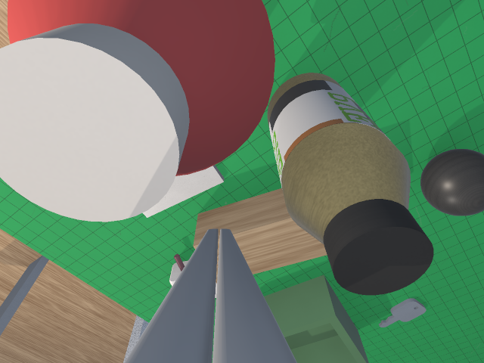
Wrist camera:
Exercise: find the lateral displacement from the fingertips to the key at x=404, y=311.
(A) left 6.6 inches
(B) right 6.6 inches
(B)
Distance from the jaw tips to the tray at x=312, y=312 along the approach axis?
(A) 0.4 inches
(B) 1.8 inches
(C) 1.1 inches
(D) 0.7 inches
(B)
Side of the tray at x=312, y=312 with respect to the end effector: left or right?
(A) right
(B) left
(A)
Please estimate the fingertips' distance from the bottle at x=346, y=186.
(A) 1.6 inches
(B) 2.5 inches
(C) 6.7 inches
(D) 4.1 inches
(B)
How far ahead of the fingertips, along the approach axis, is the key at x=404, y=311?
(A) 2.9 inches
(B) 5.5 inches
(A)
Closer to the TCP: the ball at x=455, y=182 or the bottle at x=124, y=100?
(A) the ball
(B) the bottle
(B)
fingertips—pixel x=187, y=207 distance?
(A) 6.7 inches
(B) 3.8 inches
(B)
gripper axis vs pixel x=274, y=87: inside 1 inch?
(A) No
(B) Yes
(A)
